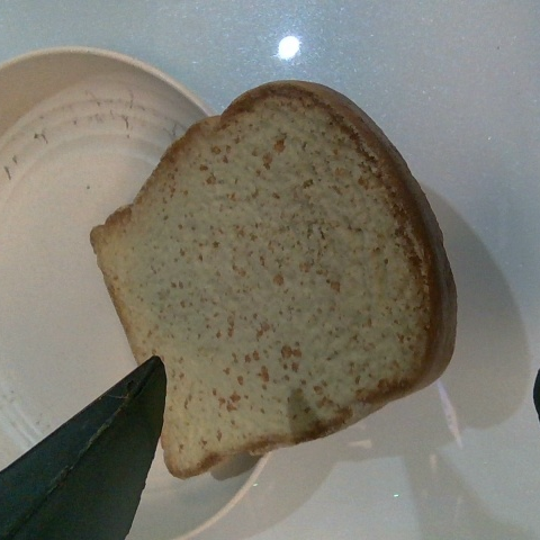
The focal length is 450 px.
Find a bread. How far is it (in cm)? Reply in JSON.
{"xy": [273, 263], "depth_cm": 13.7}
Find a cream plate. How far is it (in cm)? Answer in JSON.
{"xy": [66, 128], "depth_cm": 21.6}
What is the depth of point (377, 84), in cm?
18.2
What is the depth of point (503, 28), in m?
0.167
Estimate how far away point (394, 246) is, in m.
0.113
